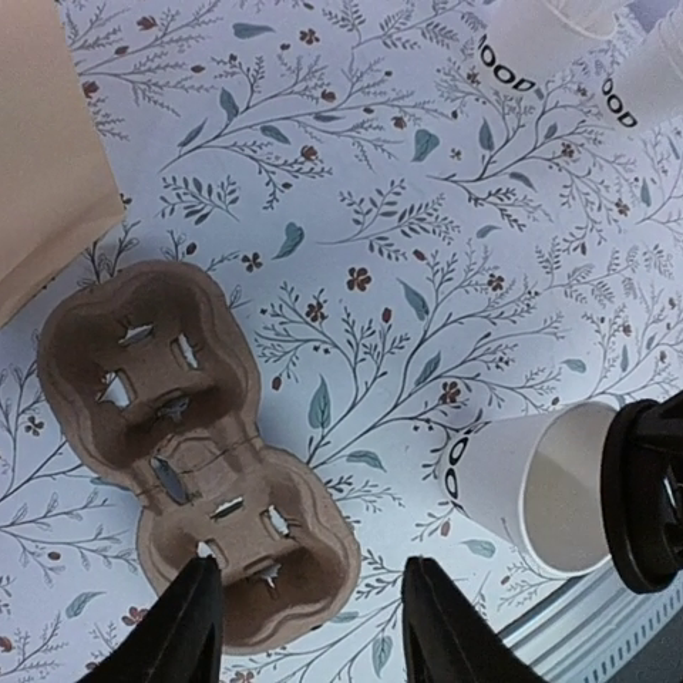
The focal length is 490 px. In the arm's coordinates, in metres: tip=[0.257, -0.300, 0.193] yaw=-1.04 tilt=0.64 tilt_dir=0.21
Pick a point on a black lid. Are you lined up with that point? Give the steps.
Black lid: at (658, 498)
Where the gripper would land if lowered straight down: (246, 479)
Error right in the image: about 0.141 m
Error up in the image: about -0.003 m
Image right, in the arm's axes = (cos(yaw), sin(yaw)) = (cos(-1.04), sin(-1.04)) = (0.506, -0.862)
Image up, in the arm's axes = (-sin(yaw), cos(yaw)) = (0.862, 0.506)
Move = error right * image right + error up * image up = 0.141 * (0.506, -0.862) + (-0.003) * (0.862, 0.506) = (0.069, -0.123) m
Goal = tip + move = (0.257, -0.300) + (0.069, -0.123) = (0.326, -0.423) m
Distance to move = sqrt(0.069^2 + (-0.123)^2) = 0.141 m
Lined up (within 0.02 m)? 0.141 >= 0.02, so no
